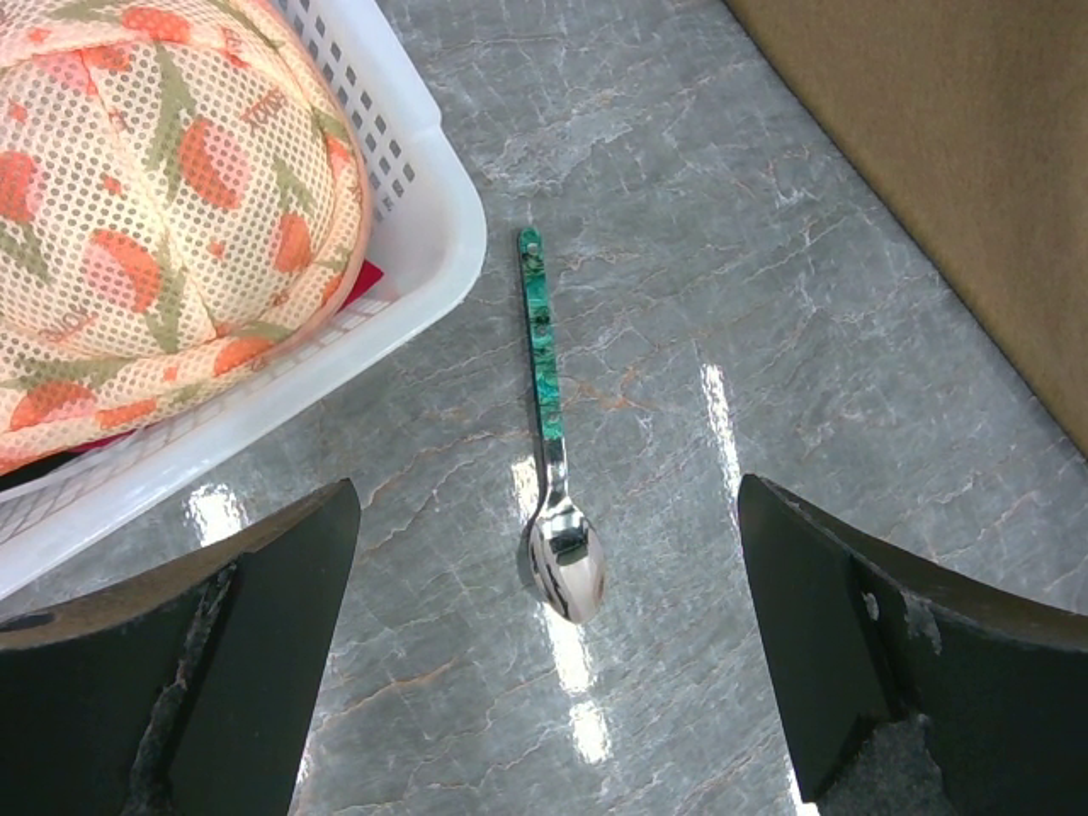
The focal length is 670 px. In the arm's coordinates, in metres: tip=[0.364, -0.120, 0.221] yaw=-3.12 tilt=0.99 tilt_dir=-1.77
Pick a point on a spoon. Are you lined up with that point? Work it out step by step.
Spoon: pixel (565, 544)
Spot straight below the gripper: (423, 477)
Error right in the picture ≈ 0.070 m
Error up in the picture ≈ -0.035 m
Picture right, in the arm's axes = (cos(yaw), sin(yaw)) = (cos(-3.12), sin(-3.12)) = (-1.000, -0.022)
Picture up, in the arm's axes = (-sin(yaw), cos(yaw)) = (0.022, -1.000)
Move = error right × picture right + error up × picture up = 0.070 × (-1.000, -0.022) + (-0.035) × (0.022, -1.000) = (-0.071, 0.033) m
New position = tip + move = (0.364, -0.120) + (-0.071, 0.033) = (0.293, -0.087) m
Distance to move = √((-0.071)² + 0.033²) = 0.078 m
Lined up (within 0.02 m)? 0.078 ≥ 0.02, so no
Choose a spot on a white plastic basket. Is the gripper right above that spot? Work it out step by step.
White plastic basket: pixel (429, 238)
Spot straight below the gripper: (423, 477)
Error right in the picture ≈ -0.011 m
Error up in the picture ≈ 0.096 m
Picture right, in the arm's axes = (cos(yaw), sin(yaw)) = (cos(-3.12), sin(-3.12)) = (-1.000, -0.022)
Picture up, in the arm's axes = (-sin(yaw), cos(yaw)) = (0.022, -1.000)
Move = error right × picture right + error up × picture up = -0.011 × (-1.000, -0.022) + 0.096 × (0.022, -1.000) = (0.013, -0.096) m
New position = tip + move = (0.364, -0.120) + (0.013, -0.096) = (0.377, -0.216) m
Distance to move = √(0.013² + (-0.096)²) = 0.097 m
Lined up (within 0.02 m)? 0.097 ≥ 0.02, so no
